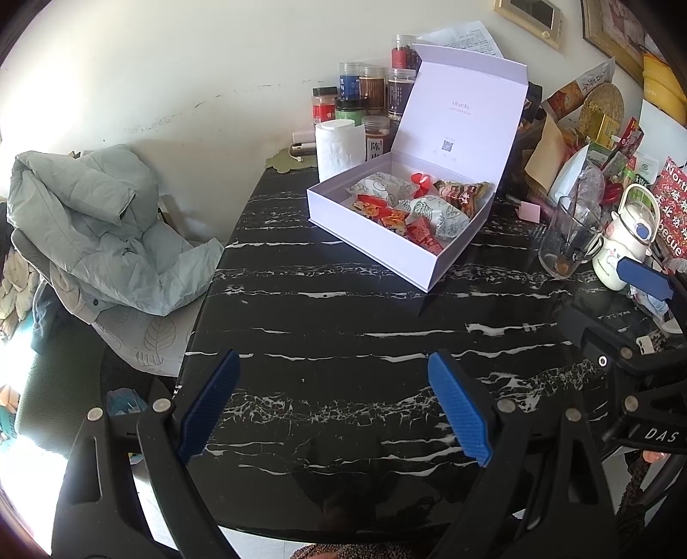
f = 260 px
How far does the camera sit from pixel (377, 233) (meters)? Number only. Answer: 0.326
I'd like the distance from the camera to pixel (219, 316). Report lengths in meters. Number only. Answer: 0.308
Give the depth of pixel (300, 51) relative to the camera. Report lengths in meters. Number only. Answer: 0.470
